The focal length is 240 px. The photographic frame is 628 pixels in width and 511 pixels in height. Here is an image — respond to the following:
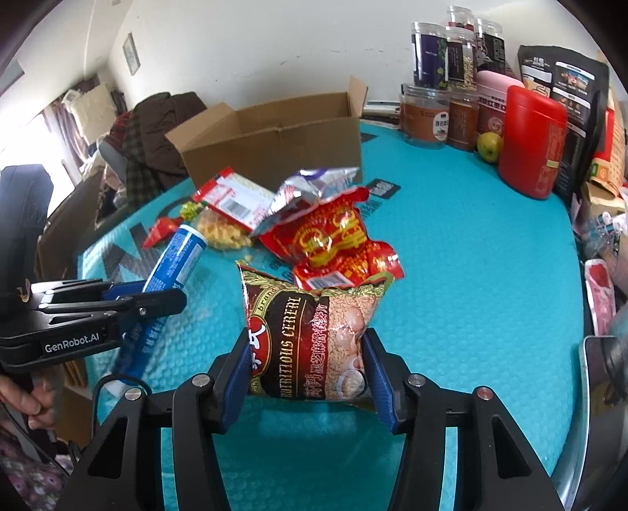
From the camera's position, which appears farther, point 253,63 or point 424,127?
point 253,63

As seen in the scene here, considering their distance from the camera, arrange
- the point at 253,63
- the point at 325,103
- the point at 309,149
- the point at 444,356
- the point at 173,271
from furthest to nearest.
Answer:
the point at 253,63
the point at 325,103
the point at 309,149
the point at 173,271
the point at 444,356

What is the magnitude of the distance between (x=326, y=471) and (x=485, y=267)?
20.0 centimetres

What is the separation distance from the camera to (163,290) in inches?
5.76

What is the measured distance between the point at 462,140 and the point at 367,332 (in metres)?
0.418

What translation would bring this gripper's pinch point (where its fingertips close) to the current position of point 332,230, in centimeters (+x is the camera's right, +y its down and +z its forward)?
(1.7, -6.6, 5.7)

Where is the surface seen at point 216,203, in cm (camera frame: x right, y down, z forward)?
(-9.3, -6.5, 22.3)

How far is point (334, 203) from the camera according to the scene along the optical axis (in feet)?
0.626

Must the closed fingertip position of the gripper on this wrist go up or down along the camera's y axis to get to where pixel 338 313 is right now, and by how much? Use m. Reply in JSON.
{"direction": "up", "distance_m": 0.018}

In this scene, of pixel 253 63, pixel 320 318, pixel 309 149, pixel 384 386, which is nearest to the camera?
pixel 384 386

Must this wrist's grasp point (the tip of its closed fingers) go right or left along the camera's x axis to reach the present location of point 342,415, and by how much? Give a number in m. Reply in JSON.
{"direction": "right", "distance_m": 0.018}

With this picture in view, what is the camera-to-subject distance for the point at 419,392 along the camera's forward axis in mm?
67

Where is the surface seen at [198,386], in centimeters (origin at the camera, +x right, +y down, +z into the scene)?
(-3.8, 4.1, 7.0)

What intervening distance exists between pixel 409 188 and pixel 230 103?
0.975 m

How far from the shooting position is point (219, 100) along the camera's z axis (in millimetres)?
868

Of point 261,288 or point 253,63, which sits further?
point 253,63

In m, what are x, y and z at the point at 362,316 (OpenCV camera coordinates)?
(0.023, 0.020, 0.100)

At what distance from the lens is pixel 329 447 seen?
11.3 centimetres

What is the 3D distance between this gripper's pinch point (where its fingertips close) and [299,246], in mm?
80

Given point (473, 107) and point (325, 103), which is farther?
point (325, 103)

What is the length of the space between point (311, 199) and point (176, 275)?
0.391 feet

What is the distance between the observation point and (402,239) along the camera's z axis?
0.695 feet

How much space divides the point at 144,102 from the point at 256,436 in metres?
1.045

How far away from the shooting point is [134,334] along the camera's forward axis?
5.25 inches

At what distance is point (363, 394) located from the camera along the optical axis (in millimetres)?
100

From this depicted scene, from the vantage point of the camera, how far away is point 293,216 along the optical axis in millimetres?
186
